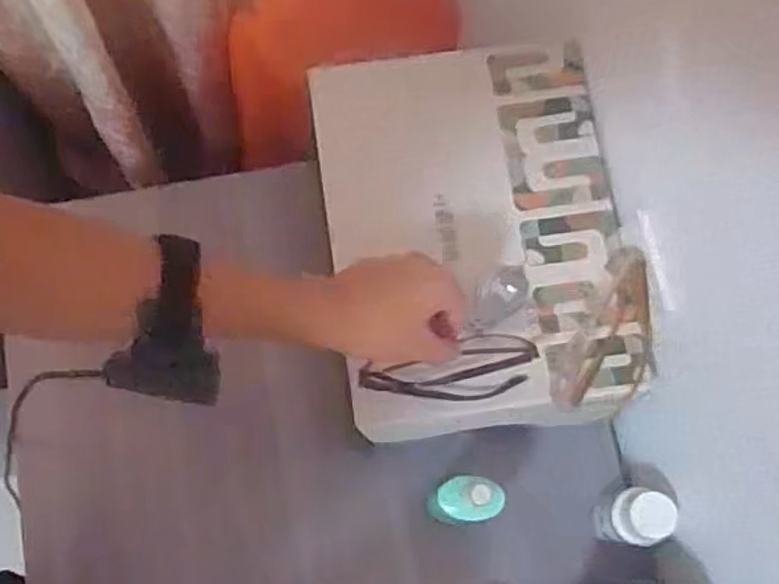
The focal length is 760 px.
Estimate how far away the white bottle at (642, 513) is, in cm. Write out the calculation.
Edges: (594, 517), (679, 517)
Real span ≈ 6.9 cm
Span in pixels = 679 − 594 = 85 px
Depth = focal length × real span ÷ span in pixels = 760 × 6.9 ÷ 85 = 61.7 cm
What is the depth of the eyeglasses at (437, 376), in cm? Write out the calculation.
Edges: (363, 389), (533, 342)
Real span ≈ 12.8 cm
Span in pixels = √((533 − 363)² + (389 − 342)²) = 176 px
Depth = focal length × real span ÷ span in pixels = 760 × 12.8 ÷ 176 = 55.3 cm
